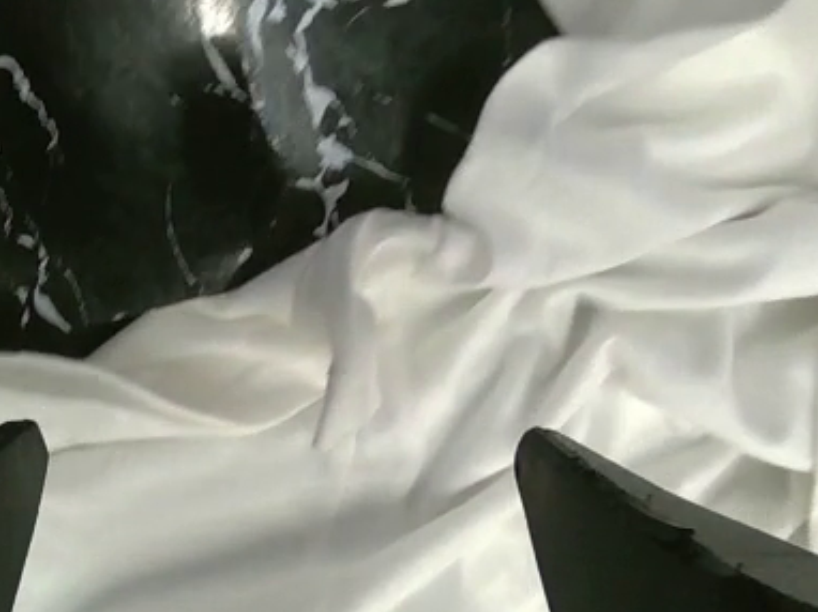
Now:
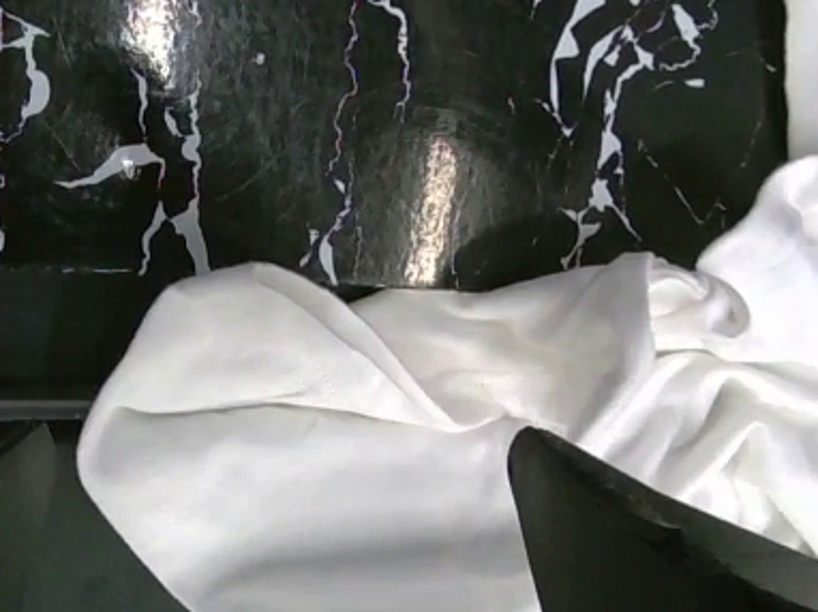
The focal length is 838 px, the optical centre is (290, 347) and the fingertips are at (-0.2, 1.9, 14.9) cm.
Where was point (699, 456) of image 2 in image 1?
[565, 382]
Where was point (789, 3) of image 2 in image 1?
out of view
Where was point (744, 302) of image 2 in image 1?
[488, 240]
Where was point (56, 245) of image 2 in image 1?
out of view
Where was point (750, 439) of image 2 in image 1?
[615, 353]
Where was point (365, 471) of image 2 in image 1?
[184, 487]
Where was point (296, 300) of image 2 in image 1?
out of view
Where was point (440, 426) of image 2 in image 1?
[235, 431]
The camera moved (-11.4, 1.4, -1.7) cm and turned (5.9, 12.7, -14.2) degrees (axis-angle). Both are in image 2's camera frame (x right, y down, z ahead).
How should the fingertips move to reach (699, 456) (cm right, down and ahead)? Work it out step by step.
Same point in image 1: (565, 382)
Lens distortion: small
Without the rotation = (565, 382) rotated by (-5.9, -12.7, 14.2) degrees = (347, 507)
Shift in x = 347 − 699 = -352 px
Pixels from centre = 347 − 290 = 57 px
Depth = (focal length × move right − pixels from centre × move ahead) / shift = (838 × (-11.4) − 57 × (-1.7)) / (-352) = (-9553.2 − (-96.9)) / (-352) = -9456.3 / (-352) = 26.9 cm
Right of the camera = (x − centre x) × depth / focal length = (699 − 290) × 26.9 / 838 = 13.1 cm
Down from the camera = (y − centre y) × depth / focal length = (456 − 347) × 26.9 / 838 = 3.5 cm
From the fingertips = (right, down, depth) − fingertips = (13.1, 3.5, 26.9) − (-0.2, 1.9, 14.9) = (13.3, 1.6, 12.0) cm
Is that point where the fingertips would close? no
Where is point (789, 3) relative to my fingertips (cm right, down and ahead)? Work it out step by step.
Same point in image 1: out of view, so can't triangulate
Depth ≈ 22.6 cm
Right of the camera ≈ 13.7 cm
Down from the camera ≈ -9.4 cm
From the fingertips = (right, down, depth) − fingertips = (13.7, -9.4, 22.6) − (-0.2, 1.9, 14.9) = (13.9, -11.3, 7.7) cm
Is that point where the fingertips would close? no
